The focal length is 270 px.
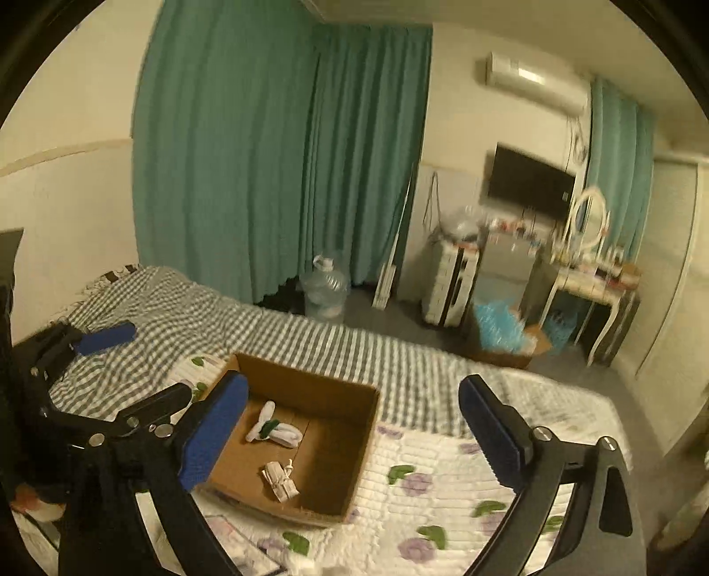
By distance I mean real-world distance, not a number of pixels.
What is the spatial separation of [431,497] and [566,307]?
222.8cm

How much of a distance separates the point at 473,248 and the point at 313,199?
1311mm

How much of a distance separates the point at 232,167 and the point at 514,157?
1.877 metres

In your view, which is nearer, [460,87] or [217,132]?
[217,132]

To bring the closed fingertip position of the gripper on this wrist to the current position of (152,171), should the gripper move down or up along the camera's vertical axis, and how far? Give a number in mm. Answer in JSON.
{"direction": "up", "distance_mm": 527}

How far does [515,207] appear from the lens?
68.52 inches

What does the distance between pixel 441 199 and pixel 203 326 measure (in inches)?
73.34

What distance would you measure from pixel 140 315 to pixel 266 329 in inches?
12.46

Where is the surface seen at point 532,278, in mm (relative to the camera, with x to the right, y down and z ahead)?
(1375, -149, 1765)

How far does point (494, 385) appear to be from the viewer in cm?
50.6

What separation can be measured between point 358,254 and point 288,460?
201.8cm

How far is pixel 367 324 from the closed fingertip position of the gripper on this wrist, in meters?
1.814

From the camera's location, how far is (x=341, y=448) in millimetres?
369

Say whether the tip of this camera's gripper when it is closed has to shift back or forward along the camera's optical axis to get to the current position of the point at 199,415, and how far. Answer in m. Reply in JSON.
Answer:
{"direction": "back", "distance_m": 0.055}

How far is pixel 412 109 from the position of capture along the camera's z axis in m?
1.726

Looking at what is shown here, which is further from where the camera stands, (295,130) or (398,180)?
(398,180)

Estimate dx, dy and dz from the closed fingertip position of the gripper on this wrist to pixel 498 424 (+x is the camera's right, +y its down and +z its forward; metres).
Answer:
(0.047, 0.006, -0.055)

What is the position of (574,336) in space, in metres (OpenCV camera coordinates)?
(1.989, 0.350, 1.836)

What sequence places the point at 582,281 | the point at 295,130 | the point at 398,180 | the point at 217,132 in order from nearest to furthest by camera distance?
the point at 217,132 < the point at 582,281 < the point at 295,130 < the point at 398,180

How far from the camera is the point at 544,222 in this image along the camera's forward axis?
170.5 centimetres

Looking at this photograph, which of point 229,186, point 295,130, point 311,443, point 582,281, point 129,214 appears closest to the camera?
point 311,443

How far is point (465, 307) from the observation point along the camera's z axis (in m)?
1.757

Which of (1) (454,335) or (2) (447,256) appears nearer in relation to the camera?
(2) (447,256)

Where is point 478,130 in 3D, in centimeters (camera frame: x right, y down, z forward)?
(93.6, -124.6, 161.0)

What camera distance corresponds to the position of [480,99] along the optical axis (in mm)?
1498

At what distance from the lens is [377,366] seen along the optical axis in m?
0.529

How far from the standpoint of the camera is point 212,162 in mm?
1082
